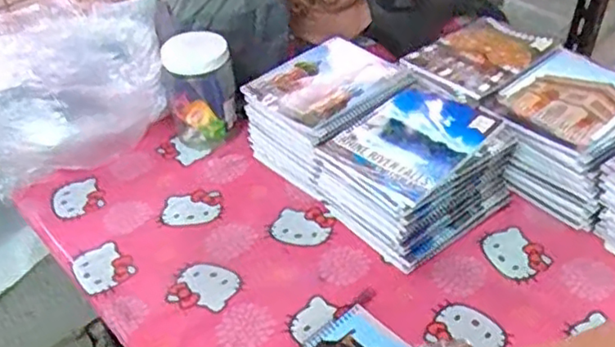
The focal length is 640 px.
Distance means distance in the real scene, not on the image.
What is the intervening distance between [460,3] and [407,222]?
0.61 meters

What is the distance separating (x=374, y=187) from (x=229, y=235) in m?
0.22

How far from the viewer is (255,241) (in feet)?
2.77

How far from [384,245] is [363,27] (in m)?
0.52

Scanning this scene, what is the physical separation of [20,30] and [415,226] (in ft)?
1.87

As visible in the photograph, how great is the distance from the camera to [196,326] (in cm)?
72.2

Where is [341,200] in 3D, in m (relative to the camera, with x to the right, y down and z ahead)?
(0.043, 0.035, 0.806)

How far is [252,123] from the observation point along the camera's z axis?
0.93m

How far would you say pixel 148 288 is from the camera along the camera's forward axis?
778 millimetres

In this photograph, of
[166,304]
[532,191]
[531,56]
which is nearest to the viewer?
[166,304]

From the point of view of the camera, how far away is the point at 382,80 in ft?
2.94

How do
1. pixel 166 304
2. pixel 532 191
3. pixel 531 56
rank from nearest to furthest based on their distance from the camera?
pixel 166 304
pixel 532 191
pixel 531 56

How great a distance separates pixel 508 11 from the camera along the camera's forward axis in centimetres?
139.5

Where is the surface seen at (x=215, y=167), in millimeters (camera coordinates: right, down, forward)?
(-138, -9, 957)

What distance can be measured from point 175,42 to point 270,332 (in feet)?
1.50

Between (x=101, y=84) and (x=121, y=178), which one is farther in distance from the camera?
(x=121, y=178)

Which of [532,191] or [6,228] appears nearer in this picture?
[532,191]

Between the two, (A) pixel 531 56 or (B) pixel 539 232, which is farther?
(A) pixel 531 56

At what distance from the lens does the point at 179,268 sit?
31.45 inches

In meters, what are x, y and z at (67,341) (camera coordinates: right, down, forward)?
(-0.446, 0.312, 1.183)

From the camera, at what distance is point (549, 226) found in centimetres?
82.6

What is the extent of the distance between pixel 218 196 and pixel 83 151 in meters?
0.19

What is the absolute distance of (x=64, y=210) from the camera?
868mm
